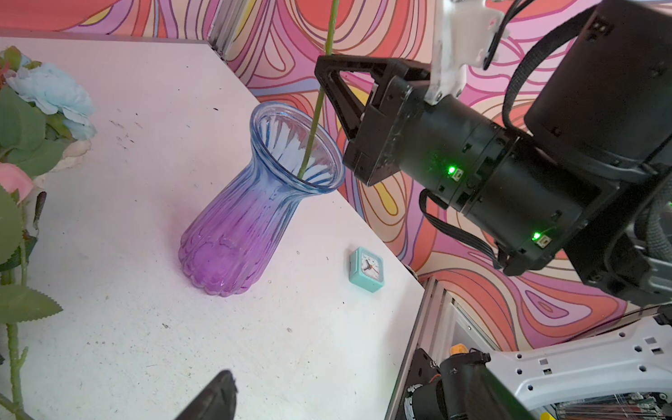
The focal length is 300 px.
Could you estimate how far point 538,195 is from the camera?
16.4cm

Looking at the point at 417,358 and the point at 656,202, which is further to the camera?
the point at 417,358

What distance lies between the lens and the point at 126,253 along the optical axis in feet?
1.170

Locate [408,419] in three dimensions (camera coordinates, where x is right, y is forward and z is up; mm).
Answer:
(108, 438, -290)

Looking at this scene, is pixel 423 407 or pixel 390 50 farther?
pixel 390 50

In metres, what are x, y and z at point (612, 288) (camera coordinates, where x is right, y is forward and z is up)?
(0.166, 0.173, -0.044)

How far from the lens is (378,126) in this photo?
0.598ft

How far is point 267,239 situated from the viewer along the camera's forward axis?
336 mm

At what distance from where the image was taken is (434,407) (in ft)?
1.348

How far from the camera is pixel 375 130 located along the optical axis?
184 mm

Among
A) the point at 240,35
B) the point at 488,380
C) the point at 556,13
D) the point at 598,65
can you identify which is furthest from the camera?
the point at 240,35

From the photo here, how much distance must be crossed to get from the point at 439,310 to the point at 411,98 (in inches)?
22.97

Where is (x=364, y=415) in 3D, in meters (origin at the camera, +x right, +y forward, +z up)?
(0.041, 0.415, -0.268)

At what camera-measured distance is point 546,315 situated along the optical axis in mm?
629

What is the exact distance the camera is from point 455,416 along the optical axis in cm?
37.2

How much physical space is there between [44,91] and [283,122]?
0.733 feet

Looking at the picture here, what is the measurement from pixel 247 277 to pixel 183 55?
0.479m

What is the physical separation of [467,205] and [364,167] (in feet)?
0.225

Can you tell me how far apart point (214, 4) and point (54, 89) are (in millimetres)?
480

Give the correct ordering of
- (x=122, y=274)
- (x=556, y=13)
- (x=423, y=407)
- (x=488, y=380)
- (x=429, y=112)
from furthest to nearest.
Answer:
(x=556, y=13) → (x=423, y=407) → (x=122, y=274) → (x=429, y=112) → (x=488, y=380)

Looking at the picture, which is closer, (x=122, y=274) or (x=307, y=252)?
(x=122, y=274)

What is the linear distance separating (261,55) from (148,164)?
0.408 metres

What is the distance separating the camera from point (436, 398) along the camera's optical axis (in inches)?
16.20
